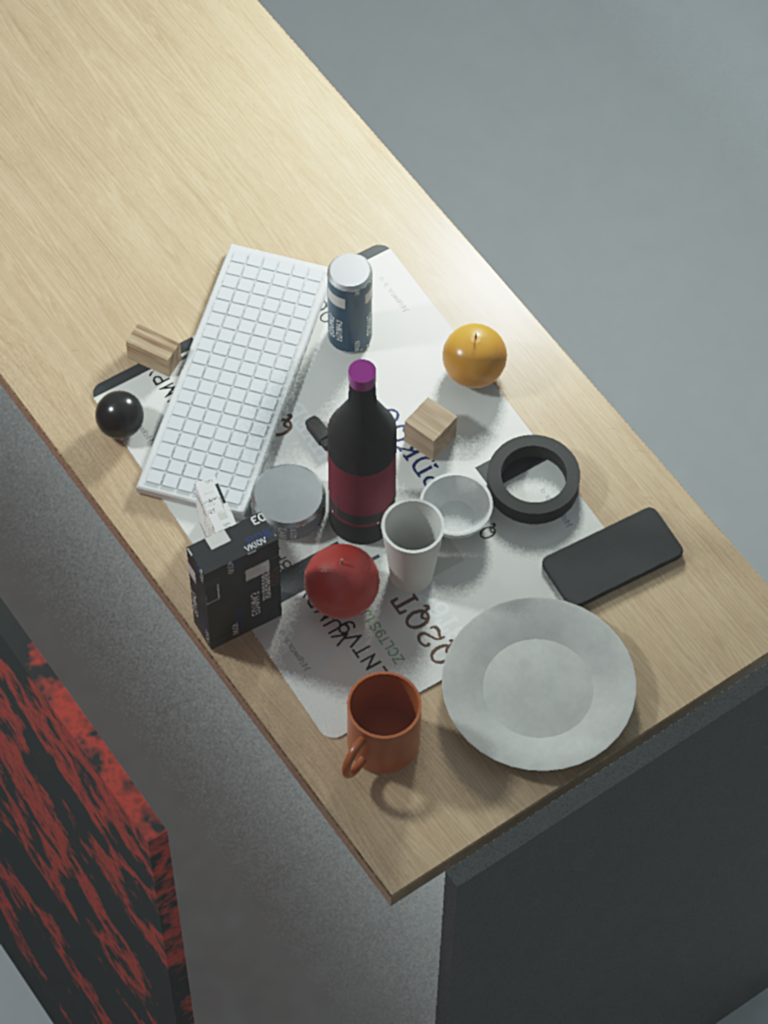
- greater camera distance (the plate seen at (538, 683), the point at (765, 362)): point at (765, 362)
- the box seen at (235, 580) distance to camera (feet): 9.9
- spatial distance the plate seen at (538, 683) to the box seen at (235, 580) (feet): 1.2
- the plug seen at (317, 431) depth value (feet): 10.7
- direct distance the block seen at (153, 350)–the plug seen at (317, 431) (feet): 0.7
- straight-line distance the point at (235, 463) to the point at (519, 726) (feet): 1.5
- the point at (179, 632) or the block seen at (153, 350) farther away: point at (179, 632)
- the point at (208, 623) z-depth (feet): 10.1
